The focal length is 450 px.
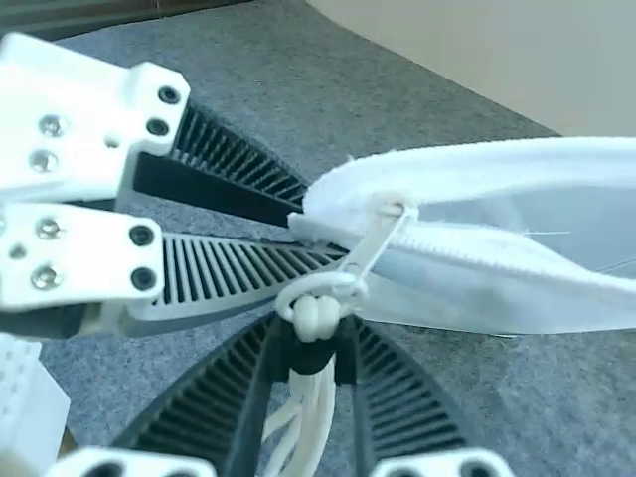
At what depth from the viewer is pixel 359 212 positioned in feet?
0.435

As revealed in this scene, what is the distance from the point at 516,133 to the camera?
475mm

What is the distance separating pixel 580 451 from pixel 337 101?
389mm

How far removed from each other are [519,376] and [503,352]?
1.6 centimetres

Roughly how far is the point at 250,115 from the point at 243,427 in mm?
411

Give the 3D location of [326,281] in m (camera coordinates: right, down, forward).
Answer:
(-0.001, 0.011, 0.118)

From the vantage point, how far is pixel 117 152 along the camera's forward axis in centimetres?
11.8

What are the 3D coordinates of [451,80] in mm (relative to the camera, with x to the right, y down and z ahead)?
(151, -195, 555)

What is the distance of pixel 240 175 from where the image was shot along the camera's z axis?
146 millimetres

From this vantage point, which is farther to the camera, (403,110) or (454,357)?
(403,110)

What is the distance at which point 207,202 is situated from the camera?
15.0 cm

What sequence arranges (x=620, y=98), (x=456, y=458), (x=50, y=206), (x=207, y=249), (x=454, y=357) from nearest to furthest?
(x=456, y=458) → (x=50, y=206) → (x=207, y=249) → (x=454, y=357) → (x=620, y=98)

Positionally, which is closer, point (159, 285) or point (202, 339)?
point (159, 285)

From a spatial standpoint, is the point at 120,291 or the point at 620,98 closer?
the point at 120,291

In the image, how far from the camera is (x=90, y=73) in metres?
0.121

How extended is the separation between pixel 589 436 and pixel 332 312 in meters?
0.209

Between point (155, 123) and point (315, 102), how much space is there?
0.382 meters

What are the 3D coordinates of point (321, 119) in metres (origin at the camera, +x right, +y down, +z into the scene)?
(-0.008, -0.124, 0.464)

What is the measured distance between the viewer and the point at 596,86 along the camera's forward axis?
44.6 cm

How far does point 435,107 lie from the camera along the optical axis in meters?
0.502

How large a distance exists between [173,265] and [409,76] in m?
0.501

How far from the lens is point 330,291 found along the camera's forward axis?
122 millimetres

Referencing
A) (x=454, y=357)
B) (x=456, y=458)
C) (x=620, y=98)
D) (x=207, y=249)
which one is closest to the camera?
(x=456, y=458)
